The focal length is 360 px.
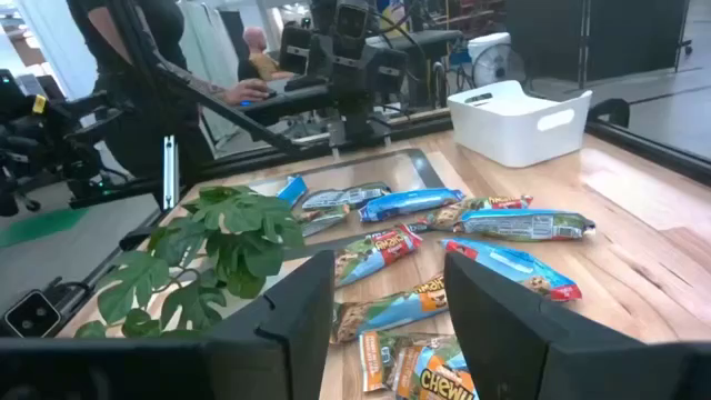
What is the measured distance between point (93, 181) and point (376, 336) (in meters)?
0.769

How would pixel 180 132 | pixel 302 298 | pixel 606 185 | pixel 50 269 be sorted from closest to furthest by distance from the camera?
pixel 302 298 < pixel 606 185 < pixel 50 269 < pixel 180 132

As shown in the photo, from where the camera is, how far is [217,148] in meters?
0.808

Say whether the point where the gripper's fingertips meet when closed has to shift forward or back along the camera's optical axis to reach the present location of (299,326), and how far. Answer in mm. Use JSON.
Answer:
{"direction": "back", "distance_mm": 45}

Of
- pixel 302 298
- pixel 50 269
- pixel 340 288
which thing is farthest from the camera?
pixel 50 269

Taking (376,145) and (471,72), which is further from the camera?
(471,72)

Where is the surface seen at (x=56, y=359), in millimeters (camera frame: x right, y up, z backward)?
(-30, -15, -35)

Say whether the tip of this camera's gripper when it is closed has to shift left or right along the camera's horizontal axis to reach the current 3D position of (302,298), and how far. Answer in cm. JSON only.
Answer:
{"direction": "left", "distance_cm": 2.2}

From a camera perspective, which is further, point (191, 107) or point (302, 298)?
point (191, 107)

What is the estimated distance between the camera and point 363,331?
29.0 centimetres

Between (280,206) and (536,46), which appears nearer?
(280,206)

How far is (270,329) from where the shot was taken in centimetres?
6.0

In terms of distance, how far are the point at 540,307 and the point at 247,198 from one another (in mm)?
233

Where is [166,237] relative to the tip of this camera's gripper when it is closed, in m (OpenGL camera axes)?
(-0.152, -0.007, -0.155)

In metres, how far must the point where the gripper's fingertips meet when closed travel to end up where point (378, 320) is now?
0.197

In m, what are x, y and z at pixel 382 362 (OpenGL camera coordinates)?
(0.019, -0.116, -0.260)

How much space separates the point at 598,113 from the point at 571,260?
1.194 ft

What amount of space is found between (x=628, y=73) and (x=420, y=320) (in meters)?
4.191

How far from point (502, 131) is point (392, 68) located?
190mm

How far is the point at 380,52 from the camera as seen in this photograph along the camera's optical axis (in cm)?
53.3

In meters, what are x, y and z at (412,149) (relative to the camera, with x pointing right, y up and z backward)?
(0.102, 0.098, -0.663)

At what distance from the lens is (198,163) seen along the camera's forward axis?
2.450 ft

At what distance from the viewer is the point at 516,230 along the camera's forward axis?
0.354m

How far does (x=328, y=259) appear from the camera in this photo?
0.321ft

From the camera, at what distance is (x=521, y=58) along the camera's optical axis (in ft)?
12.427

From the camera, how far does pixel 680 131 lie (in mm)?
2295

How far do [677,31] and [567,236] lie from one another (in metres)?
4.298
